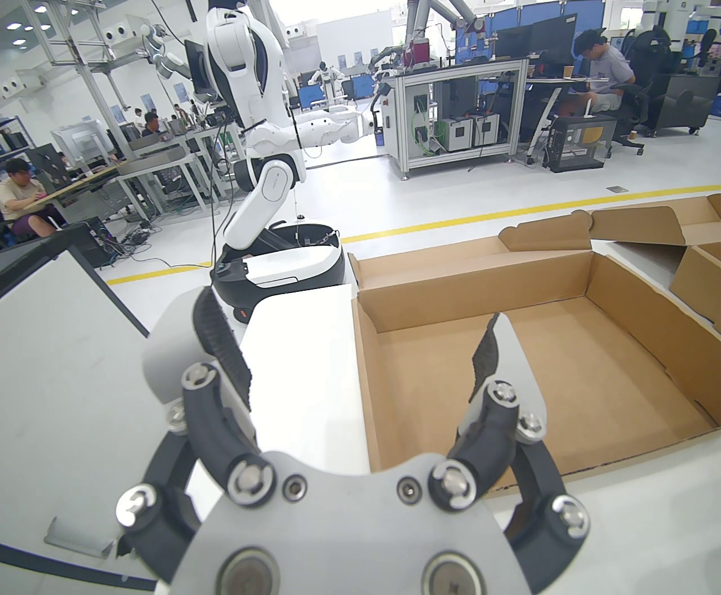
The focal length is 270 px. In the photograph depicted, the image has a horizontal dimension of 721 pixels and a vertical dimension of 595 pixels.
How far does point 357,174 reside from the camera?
319.9 cm

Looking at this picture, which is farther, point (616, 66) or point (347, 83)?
point (347, 83)

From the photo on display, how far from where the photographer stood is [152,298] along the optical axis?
2.000 meters

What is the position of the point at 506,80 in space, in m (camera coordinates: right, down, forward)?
(1.535, -2.173, 2.498)

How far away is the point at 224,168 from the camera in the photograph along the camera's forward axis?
11.589 feet

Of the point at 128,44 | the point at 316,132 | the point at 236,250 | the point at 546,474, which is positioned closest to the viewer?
the point at 546,474

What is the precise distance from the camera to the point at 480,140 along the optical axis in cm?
275.9

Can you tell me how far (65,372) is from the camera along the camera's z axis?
1.079 feet

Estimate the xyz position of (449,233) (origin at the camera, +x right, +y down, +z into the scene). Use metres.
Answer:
(0.713, -0.484, 1.930)

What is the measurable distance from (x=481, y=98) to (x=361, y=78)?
80.43 inches

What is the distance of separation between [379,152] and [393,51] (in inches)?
46.59

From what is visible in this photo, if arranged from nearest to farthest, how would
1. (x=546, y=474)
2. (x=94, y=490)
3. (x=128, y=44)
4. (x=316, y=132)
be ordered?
(x=546, y=474), (x=94, y=490), (x=316, y=132), (x=128, y=44)

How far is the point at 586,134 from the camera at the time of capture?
233.1cm

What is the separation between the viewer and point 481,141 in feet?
9.058

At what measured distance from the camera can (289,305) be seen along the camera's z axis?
45.9 centimetres

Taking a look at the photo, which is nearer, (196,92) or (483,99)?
(196,92)

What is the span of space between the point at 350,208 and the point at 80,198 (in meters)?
3.035

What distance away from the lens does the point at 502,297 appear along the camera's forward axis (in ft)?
1.169

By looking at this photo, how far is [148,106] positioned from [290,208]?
11.710 feet

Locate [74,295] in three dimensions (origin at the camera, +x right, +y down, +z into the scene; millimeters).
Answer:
(-412, -8, 376)

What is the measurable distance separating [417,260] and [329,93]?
4.789 m

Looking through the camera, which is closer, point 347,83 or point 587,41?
point 587,41

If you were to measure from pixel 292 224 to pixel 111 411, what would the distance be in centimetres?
138.6
